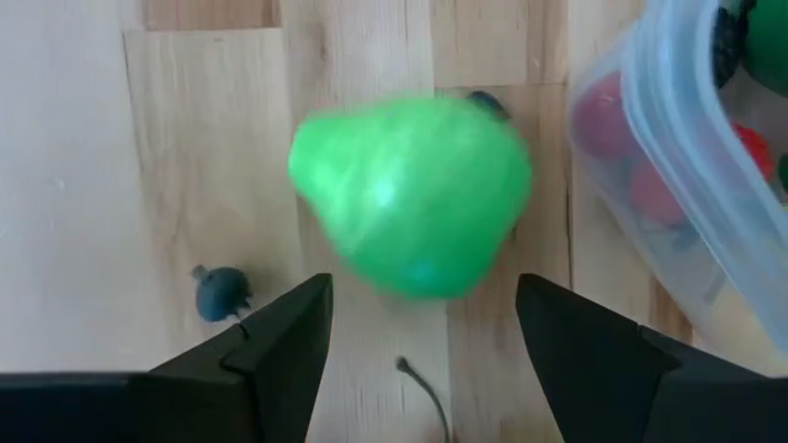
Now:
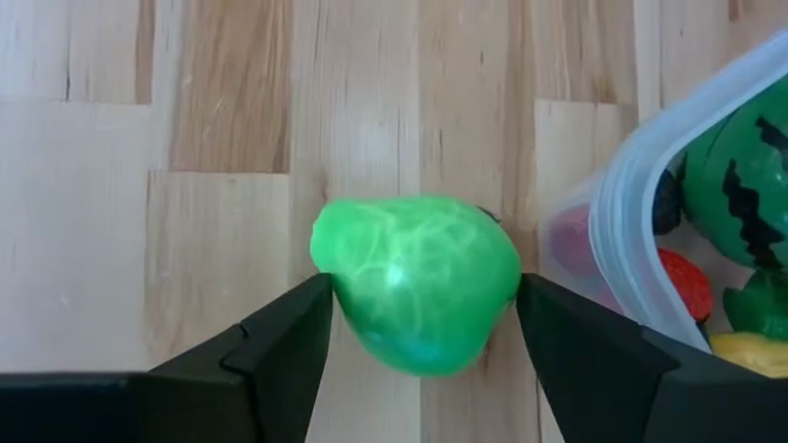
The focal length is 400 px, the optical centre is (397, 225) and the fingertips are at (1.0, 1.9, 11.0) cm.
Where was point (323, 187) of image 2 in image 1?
[321, 40]
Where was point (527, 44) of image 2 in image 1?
out of view
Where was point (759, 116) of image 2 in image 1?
out of view
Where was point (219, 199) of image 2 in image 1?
[206, 61]
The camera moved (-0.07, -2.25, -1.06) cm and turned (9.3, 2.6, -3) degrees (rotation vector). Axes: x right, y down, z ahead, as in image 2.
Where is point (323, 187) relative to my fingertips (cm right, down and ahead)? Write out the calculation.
In image 1: (321, 40)
Lens distortion: small
With the camera's turn undone = (321, 40) rotated by (-9.3, -2.6, 3) degrees = (315, 109)
Shift in y = 109 − 187 = -78 px
Pixels from centre = 109 − 225 = -116 px
Depth = (focal length × move down − pixels from centre × move ahead) ÷ shift = (400 × (-2.25) − (-116) × (-1.06)) ÷ (-78) = (-900 − 122.96) ÷ (-78) = -1022.96 ÷ (-78) = 13.1 cm
Right of the camera = (x − centre x) × depth ÷ focal length = (323 − 397) × 13.1 ÷ 400 = -2.4 cm
Down from the camera = (y − centre y) × depth ÷ focal length = (187 − 225) × 13.1 ÷ 400 = -1.2 cm
Offset = (right, down, depth) − fingertips = (-2.4, -1.2, 13.1) − (1.0, 1.9, 11.0) = (-3.4, -3.1, 2.1) cm
Is that point where the fingertips would close? no
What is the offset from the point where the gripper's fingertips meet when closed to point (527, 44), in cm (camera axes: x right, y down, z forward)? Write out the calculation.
In image 1: out of view, so can't triangulate
Depth by eye ≈ 14.5 cm
Right of the camera = (x − centre x) × depth ÷ focal length = (527 − 397) × 14.5 ÷ 400 = 4.7 cm
Down from the camera = (y − centre y) × depth ÷ focal length = (44 − 225) × 14.5 ÷ 400 = -6.6 cm
Offset = (right, down, depth) − fingertips = (4.7, -6.6, 14.5) − (1.0, 1.9, 11.0) = (3.7, -8.5, 3.5) cm
Is that point where the fingertips would close? no
